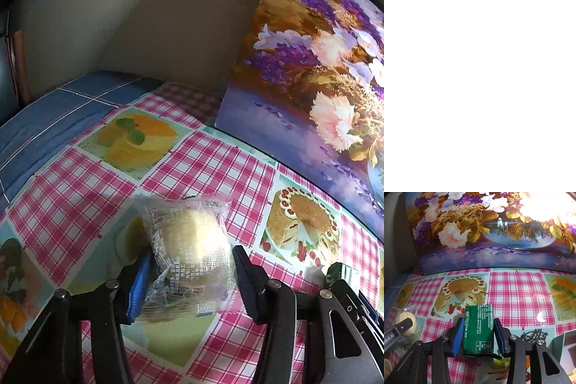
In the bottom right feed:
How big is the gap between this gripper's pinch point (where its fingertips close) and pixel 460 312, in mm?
47

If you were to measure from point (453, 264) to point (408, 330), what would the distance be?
19.7 centimetres

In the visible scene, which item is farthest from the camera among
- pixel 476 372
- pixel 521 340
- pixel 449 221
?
pixel 449 221

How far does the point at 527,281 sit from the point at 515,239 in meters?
0.094

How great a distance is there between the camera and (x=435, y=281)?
23.8cm

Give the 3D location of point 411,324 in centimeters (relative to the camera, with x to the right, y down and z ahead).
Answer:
(-13.3, 6.8, 12.9)

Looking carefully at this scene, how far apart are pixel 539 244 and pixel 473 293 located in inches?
7.30

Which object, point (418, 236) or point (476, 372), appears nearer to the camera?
point (476, 372)

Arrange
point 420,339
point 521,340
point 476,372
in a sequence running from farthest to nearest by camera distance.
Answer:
point 420,339, point 476,372, point 521,340

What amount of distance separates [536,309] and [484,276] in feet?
0.414

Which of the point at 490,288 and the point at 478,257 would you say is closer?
the point at 490,288

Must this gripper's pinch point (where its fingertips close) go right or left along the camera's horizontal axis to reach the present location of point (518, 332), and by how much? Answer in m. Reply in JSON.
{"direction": "right", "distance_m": 0.060}

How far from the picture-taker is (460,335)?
0.291 feet

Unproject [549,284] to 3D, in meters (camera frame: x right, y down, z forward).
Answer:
(0.148, -0.011, 0.153)

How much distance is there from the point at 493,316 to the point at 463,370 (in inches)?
3.76

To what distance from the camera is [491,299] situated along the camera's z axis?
0.532ft

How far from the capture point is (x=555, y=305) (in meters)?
0.122

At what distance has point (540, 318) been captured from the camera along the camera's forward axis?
4.62 inches

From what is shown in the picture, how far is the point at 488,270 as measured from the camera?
0.218 meters

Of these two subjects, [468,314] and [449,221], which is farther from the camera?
[449,221]

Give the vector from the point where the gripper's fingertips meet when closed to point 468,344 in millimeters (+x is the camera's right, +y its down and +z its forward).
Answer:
(-12, 20, -31)

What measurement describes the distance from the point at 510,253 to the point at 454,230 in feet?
0.466

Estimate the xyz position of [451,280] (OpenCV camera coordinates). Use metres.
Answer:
(-0.070, -0.019, 0.220)

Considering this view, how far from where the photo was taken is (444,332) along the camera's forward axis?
0.137 meters

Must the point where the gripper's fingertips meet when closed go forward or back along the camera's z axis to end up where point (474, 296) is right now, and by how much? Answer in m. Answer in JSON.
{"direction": "forward", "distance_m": 0.048}

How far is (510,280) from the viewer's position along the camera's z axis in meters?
0.181

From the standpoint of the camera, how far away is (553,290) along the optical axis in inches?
5.61
